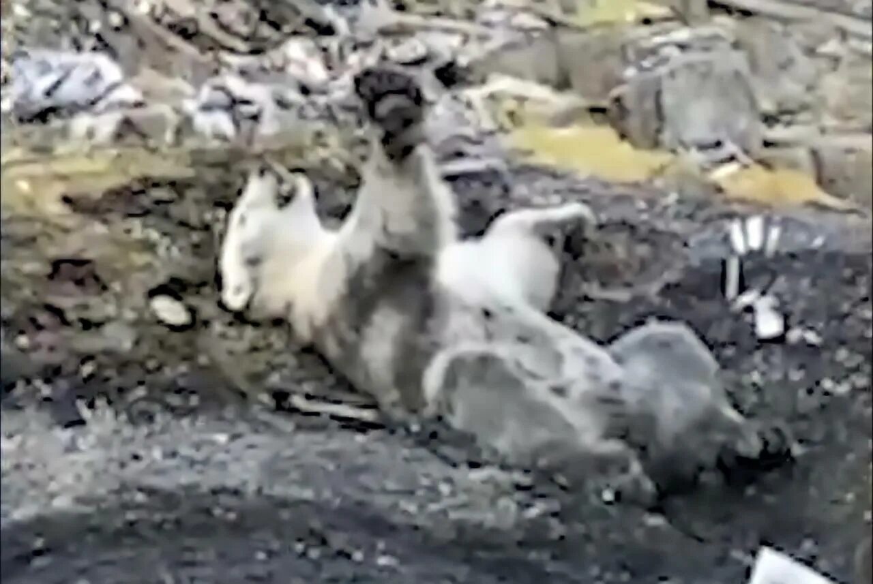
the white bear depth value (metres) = 4.66
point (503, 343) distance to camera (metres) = 4.66
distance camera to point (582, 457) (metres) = 4.65
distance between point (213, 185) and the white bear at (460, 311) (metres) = 0.63
